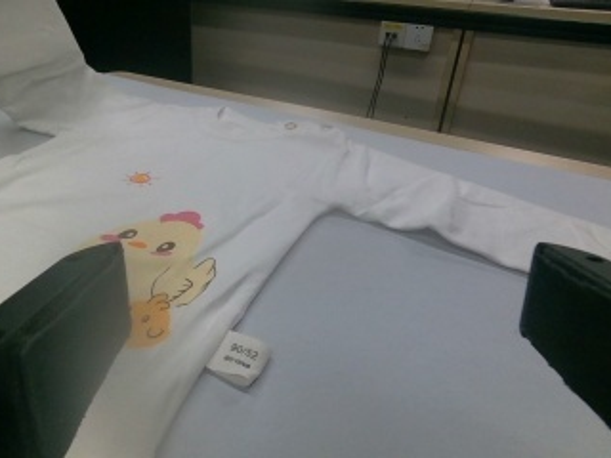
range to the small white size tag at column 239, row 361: 18 cm
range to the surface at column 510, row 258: 26 cm
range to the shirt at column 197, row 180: 32 cm
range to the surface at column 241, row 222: 28 cm
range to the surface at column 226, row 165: 35 cm
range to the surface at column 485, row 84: 137 cm
